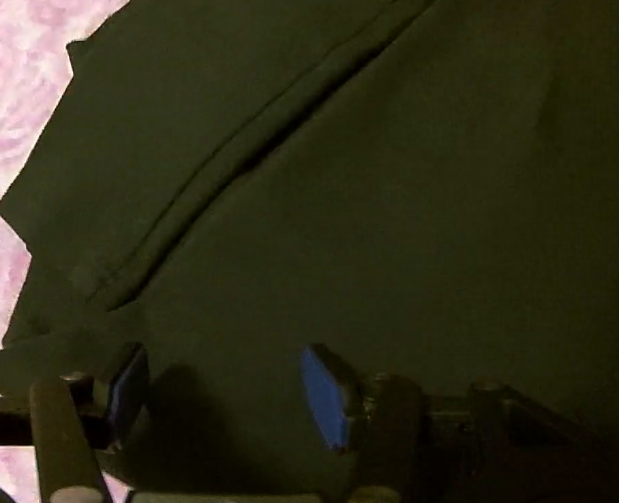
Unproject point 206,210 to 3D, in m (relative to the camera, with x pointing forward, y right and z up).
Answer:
(0.202, -0.041, 0.016)

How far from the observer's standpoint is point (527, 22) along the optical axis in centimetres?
19.9

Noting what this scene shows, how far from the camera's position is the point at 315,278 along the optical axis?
0.191 metres

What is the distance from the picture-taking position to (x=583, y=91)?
18.3cm

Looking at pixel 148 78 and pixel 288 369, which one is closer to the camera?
pixel 288 369

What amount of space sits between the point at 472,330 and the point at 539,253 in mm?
37

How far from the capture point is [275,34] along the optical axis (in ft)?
0.721

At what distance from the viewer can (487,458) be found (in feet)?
0.243

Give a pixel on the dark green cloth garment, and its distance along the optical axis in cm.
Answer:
(408, 125), 19.7 cm

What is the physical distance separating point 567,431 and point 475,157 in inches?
4.92

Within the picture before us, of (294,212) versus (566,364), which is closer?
(566,364)

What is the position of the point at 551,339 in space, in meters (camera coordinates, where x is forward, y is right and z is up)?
(0.165, 0.087, -0.031)

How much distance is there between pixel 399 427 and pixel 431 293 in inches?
3.84

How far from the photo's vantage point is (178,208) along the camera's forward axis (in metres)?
0.203

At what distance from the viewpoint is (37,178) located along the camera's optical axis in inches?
9.05

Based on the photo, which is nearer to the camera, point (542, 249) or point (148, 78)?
point (542, 249)

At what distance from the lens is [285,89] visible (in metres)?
0.207

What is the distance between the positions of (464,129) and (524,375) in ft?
0.312
